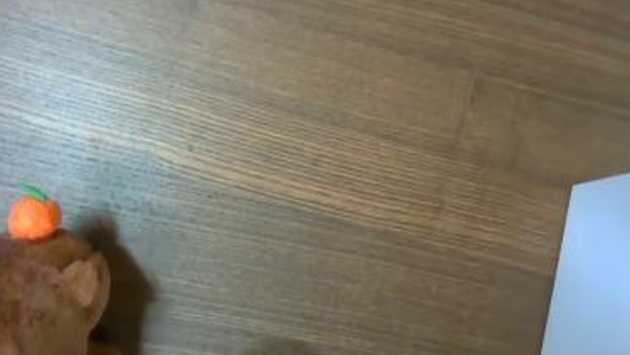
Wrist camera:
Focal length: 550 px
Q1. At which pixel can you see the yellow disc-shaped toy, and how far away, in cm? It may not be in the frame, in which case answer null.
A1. null

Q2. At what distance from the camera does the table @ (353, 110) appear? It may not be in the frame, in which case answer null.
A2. About 31.5 cm

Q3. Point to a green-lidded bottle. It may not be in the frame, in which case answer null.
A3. null

